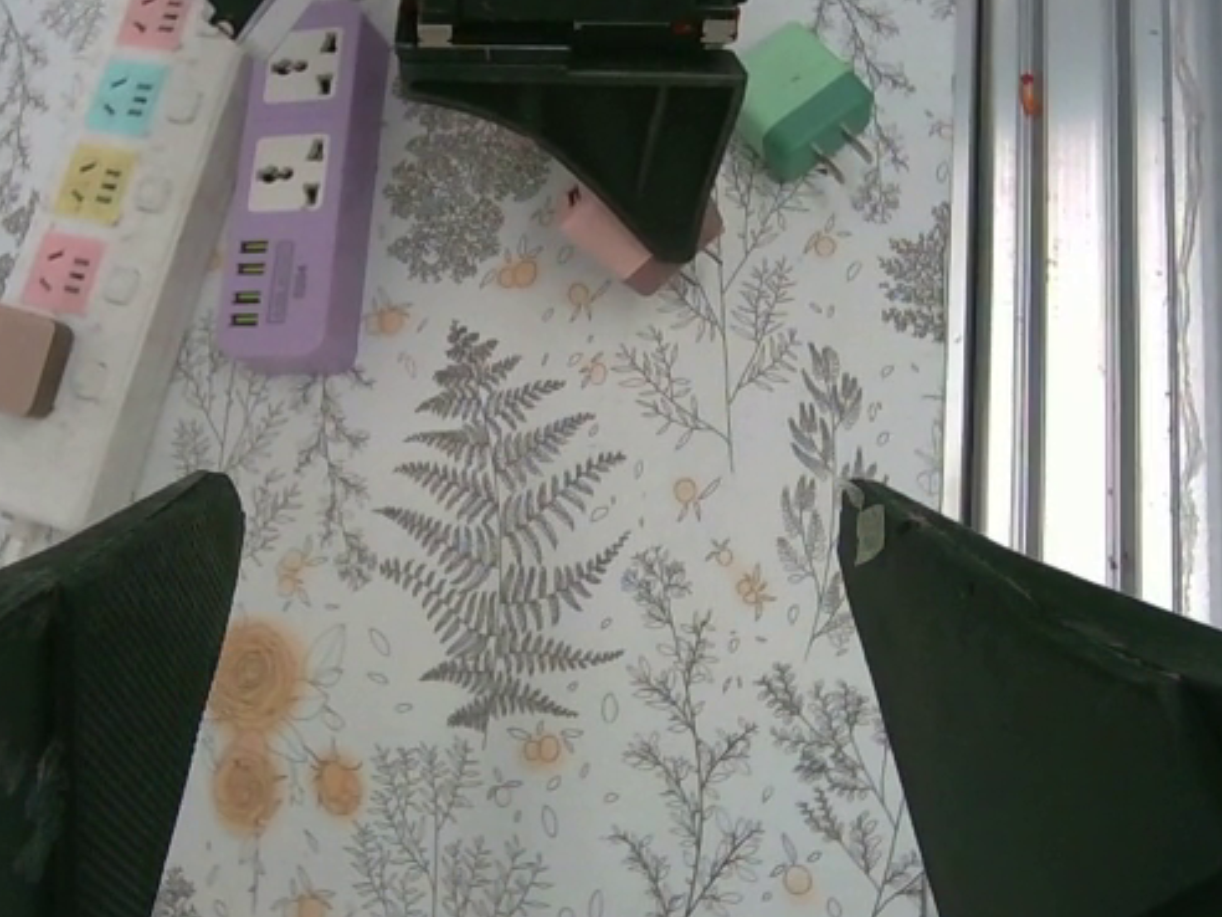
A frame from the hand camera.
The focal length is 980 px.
**Question:** If the image were flipped left-to-right, on which side of the purple socket strip at 291,311 would the teal plug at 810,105 be, right or left?
[A] right [B] left
**Answer:** B

**Question:** To widen the gap between the purple socket strip at 291,311 and the teal plug, which way in the picture should the purple socket strip at 291,311 be slid, left or right?
[A] right [B] left
**Answer:** B

